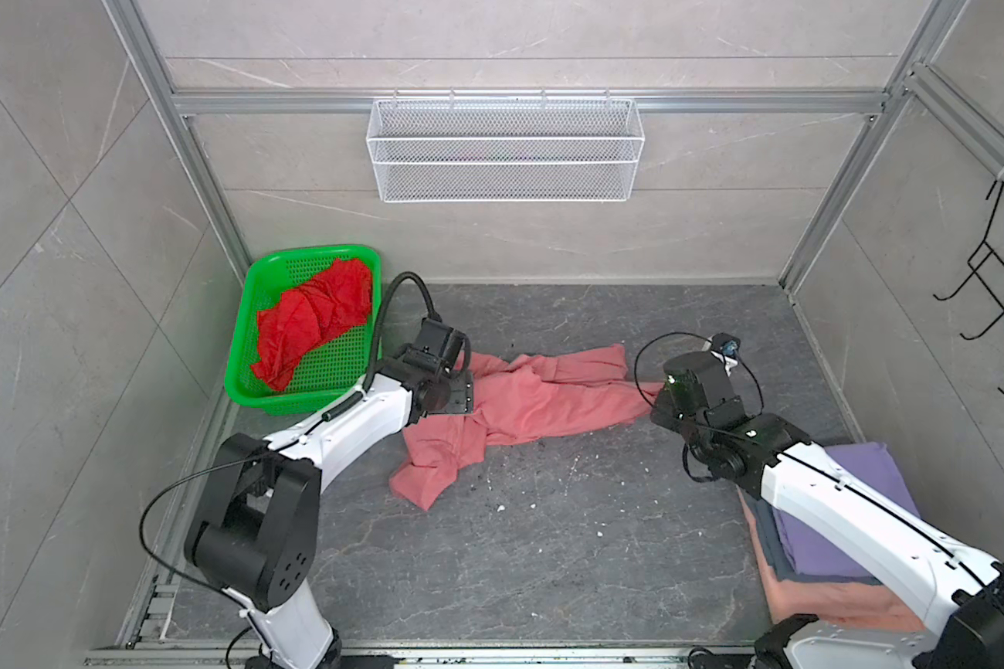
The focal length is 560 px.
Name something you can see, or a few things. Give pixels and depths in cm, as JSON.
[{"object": "red t-shirt in basket", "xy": [344, 293], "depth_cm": 114.7}, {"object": "white wire mesh basket", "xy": [417, 157], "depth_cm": 89.8}, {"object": "folded grey t-shirt", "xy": [782, 566], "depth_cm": 80.2}]
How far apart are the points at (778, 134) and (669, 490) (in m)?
0.655
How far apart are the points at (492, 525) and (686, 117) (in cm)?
75.9
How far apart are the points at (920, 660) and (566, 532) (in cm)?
48.4
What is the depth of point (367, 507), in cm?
91.3
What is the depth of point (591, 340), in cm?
113.4
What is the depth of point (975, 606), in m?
0.411
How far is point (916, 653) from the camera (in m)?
0.495
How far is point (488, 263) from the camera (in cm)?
122.6
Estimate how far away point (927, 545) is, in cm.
45.8
